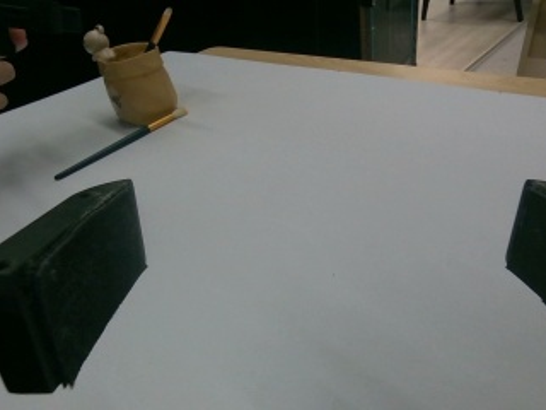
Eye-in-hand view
Question: Compared with the cup at 139,81, is the spot at pixel 301,392 farther from the camera? Format: JSON
Answer: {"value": false}

Question: Give me the depth of the spot at pixel 203,347. Answer in cm. Format: JSON
Answer: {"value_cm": 19.6}

Question: Say the depth of the spot at pixel 316,209. Answer in cm. Format: JSON
Answer: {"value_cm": 26.7}

